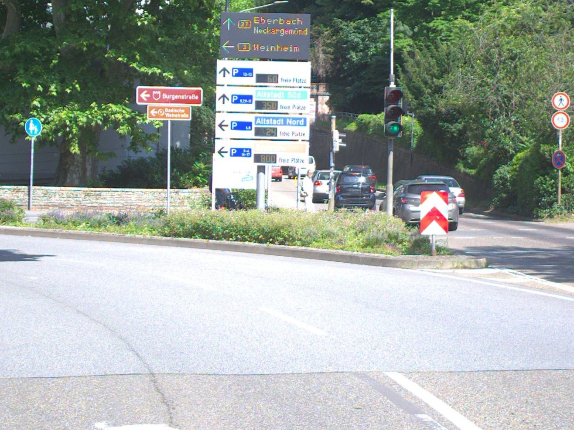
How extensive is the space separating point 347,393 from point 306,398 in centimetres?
33

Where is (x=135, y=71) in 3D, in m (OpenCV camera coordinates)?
(-5.49, -5.20, 54.21)

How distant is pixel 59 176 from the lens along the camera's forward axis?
58.8 m

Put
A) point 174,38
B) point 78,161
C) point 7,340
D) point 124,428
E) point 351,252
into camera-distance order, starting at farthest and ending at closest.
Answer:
point 78,161
point 174,38
point 351,252
point 7,340
point 124,428

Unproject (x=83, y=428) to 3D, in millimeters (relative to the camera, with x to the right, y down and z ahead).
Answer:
(-1233, 1284, 9067)

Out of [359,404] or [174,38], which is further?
[174,38]

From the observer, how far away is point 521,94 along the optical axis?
187 ft

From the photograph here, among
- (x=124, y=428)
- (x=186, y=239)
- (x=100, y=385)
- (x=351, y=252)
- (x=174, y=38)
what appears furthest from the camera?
(x=174, y=38)

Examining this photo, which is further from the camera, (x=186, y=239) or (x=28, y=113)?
(x=28, y=113)

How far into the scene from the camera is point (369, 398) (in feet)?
33.2

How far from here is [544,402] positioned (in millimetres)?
10033

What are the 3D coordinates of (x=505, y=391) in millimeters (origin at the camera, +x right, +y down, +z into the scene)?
(1541, 1236, 10543)

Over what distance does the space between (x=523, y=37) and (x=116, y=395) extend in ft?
157

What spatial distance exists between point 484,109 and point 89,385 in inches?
1939

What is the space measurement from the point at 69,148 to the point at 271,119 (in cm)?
2796

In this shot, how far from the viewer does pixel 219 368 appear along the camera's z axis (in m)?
11.7

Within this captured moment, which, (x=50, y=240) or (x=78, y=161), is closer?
(x=50, y=240)

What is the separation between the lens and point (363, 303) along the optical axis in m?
18.2

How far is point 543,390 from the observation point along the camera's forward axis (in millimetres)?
10687

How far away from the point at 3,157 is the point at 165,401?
2009 inches

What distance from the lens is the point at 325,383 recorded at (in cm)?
1084

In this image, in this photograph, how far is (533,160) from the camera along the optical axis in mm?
52242

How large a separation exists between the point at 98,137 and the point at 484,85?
15010 millimetres
